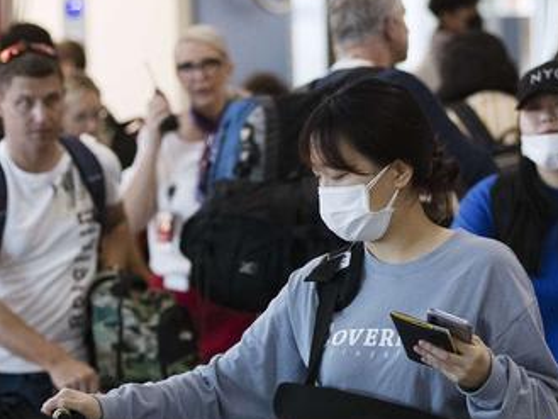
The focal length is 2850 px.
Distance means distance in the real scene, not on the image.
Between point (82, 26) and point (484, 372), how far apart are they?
12932 millimetres

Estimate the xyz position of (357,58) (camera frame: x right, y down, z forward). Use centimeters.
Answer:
(25, -47, 897)

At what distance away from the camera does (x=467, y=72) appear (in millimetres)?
10858

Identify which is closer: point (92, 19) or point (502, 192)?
point (502, 192)

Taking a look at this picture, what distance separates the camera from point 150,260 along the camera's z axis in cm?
1063

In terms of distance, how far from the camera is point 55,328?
27.2 feet

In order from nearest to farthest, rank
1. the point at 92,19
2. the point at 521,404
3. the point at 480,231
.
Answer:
the point at 521,404
the point at 480,231
the point at 92,19

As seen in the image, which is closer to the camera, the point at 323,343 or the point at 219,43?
the point at 323,343

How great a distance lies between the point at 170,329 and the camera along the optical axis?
8.29m

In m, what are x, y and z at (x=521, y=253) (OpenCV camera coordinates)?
(0.64, 0.12, 7.57)

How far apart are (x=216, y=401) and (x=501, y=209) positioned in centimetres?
224

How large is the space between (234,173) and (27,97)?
792 millimetres

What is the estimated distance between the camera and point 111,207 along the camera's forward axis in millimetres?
8759

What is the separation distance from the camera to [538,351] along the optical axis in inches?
205

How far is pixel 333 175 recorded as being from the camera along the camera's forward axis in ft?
18.0

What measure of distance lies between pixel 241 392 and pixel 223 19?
13.0 meters

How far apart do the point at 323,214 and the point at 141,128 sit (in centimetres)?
607

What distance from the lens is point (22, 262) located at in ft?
27.2

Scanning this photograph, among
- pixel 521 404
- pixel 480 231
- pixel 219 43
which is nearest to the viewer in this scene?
pixel 521 404

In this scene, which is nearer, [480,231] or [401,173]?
[401,173]

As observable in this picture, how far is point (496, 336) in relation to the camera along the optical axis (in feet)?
17.1

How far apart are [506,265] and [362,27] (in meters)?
3.75

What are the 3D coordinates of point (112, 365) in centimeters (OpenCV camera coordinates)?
(-48, 45, 829)
